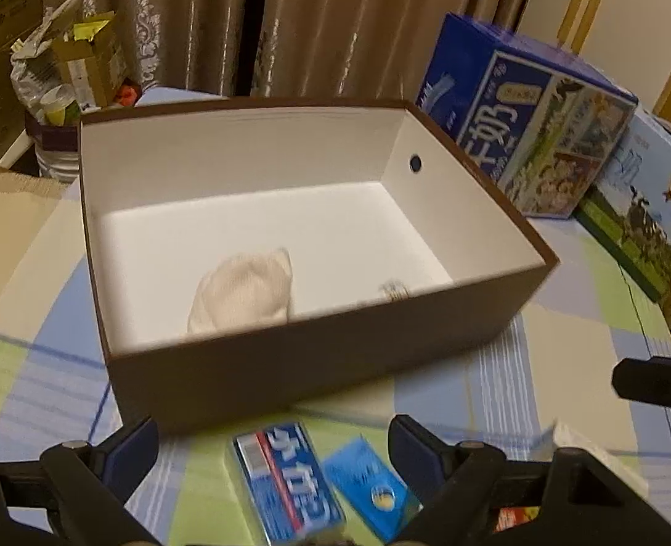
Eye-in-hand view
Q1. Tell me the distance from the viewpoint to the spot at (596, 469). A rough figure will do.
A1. about 0.08 m

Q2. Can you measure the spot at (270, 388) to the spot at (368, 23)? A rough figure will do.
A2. about 1.35 m

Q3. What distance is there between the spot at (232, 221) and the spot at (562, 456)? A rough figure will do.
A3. about 0.40 m

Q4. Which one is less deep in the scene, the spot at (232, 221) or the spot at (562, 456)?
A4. the spot at (562, 456)

